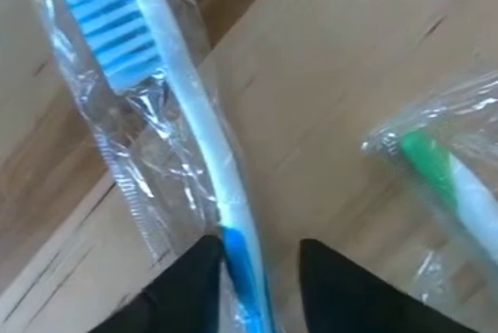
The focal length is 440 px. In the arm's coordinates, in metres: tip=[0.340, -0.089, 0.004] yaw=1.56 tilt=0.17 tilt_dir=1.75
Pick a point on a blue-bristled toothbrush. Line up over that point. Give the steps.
Blue-bristled toothbrush: at (212, 146)
Going straight down, the gripper lands at: (256, 261)
Offset right in the picture ~ -0.012 m
Offset up in the picture ~ 0.033 m
Picture right, in the arm's axes = (cos(yaw), sin(yaw)) = (cos(1.56), sin(1.56)) = (0.011, 1.000)
Picture up, in the arm's axes = (-sin(yaw), cos(yaw)) = (-1.000, 0.011)
Move = offset right * picture right + offset up * picture up = -0.012 * (0.011, 1.000) + 0.033 * (-1.000, 0.011) = (-0.033, -0.012) m
Goal = tip + move = (0.340, -0.089) + (-0.033, -0.012) = (0.307, -0.101) m
Length of the move = sqrt((-0.033)**2 + (-0.012)**2) = 0.035 m
Already lined up (within 0.02 m)? 0.035 >= 0.02, so no
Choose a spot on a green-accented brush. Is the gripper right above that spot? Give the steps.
Green-accented brush: at (485, 230)
Going straight down, the gripper lands at: (256, 261)
Offset right in the picture ~ 0.056 m
Offset up in the picture ~ 0.008 m
Picture right, in the arm's axes = (cos(yaw), sin(yaw)) = (cos(1.56), sin(1.56)) = (0.011, 1.000)
Picture up, in the arm's axes = (-sin(yaw), cos(yaw)) = (-1.000, 0.011)
Move = offset right * picture right + offset up * picture up = 0.056 * (0.011, 1.000) + 0.008 * (-1.000, 0.011) = (-0.007, 0.056) m
Goal = tip + move = (0.340, -0.089) + (-0.007, 0.056) = (0.333, -0.033) m
Length of the move = sqrt((-0.007)**2 + 0.056**2) = 0.056 m
Lined up (within 0.02 m)? 0.056 >= 0.02, so no
